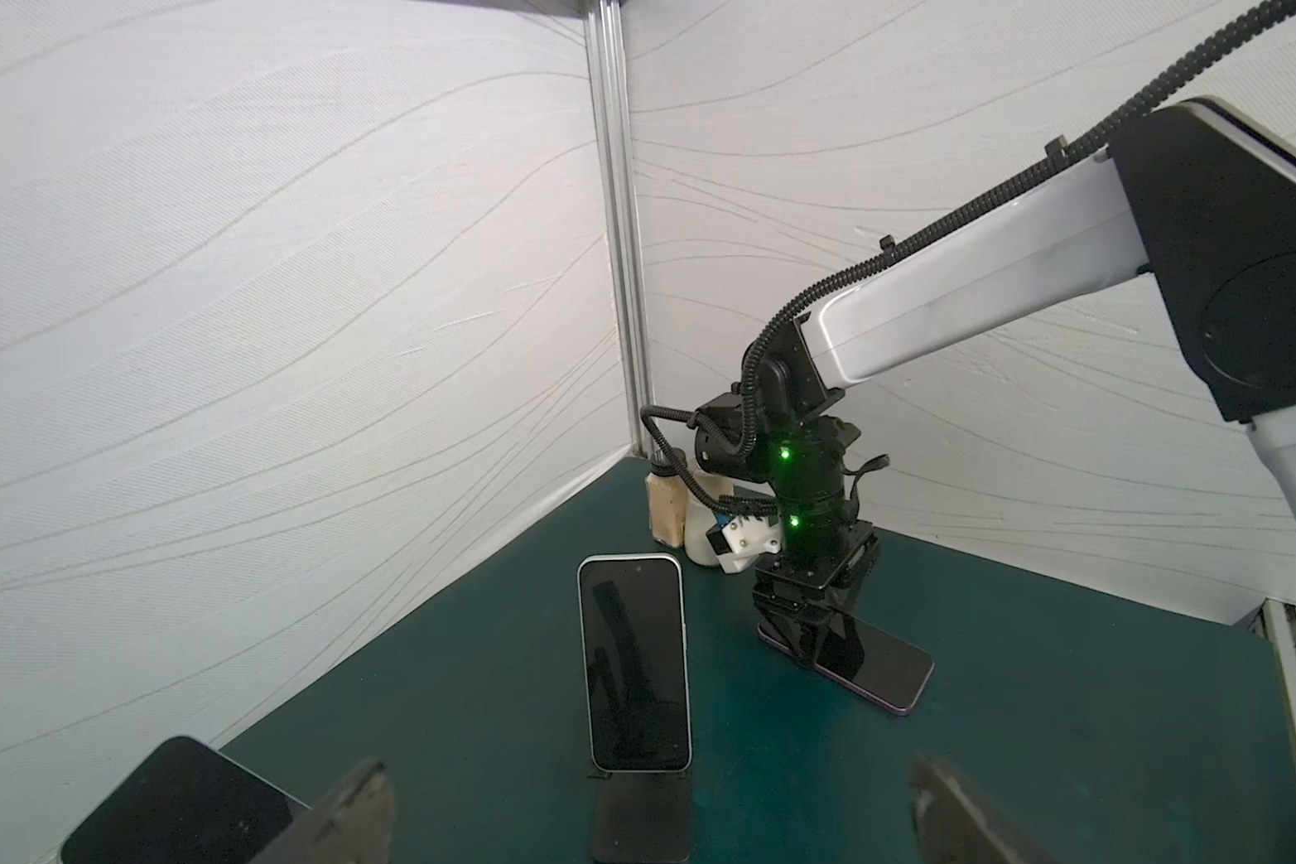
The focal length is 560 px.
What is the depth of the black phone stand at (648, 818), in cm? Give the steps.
Physical size ≈ 7.2 cm
Endpoints: (593, 818), (691, 818)
Size in the image = 691 - 593 = 98 px
Depth = focal length × physical size / size in the image = 560 × 7.2 / 98 = 41.1 cm
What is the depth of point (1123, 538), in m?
0.569
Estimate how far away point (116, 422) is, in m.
0.406
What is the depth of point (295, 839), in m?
0.073
